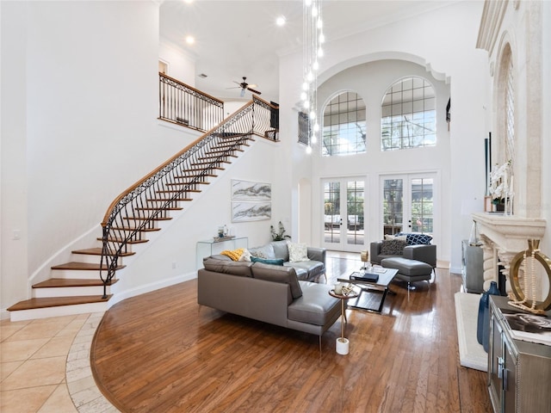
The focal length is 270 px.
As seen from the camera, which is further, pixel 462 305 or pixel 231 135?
pixel 231 135

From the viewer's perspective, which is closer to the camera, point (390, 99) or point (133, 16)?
point (133, 16)

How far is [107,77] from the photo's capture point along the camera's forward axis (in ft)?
17.6

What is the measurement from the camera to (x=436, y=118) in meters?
7.56

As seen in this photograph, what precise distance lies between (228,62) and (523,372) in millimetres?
10083

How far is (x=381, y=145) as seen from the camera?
8312 millimetres

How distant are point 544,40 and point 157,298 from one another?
5.50 metres

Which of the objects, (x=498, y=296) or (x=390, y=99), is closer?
(x=498, y=296)

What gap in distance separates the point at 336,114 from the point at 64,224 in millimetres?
8038

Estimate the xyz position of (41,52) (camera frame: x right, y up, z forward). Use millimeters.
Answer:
(-3688, 2438, 4309)

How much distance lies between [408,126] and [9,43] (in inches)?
340

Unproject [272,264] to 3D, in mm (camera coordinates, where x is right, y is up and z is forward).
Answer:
(-40, -765, 3596)

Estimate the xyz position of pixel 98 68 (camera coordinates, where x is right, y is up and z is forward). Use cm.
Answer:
(-337, 263, 521)

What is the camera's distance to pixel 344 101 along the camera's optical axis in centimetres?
908

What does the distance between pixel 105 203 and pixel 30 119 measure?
1799 mm

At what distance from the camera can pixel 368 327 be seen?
3.47 metres

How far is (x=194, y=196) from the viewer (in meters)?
5.75

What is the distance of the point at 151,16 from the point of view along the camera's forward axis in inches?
246

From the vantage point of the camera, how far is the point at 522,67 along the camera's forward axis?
8.28ft

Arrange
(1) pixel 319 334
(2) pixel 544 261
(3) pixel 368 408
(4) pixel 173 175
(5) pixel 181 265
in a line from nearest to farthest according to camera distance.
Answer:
(2) pixel 544 261
(3) pixel 368 408
(1) pixel 319 334
(5) pixel 181 265
(4) pixel 173 175

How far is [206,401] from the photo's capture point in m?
2.15

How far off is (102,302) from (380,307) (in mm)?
3997

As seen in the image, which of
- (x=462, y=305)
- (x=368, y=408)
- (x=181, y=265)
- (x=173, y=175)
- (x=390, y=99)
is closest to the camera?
(x=368, y=408)
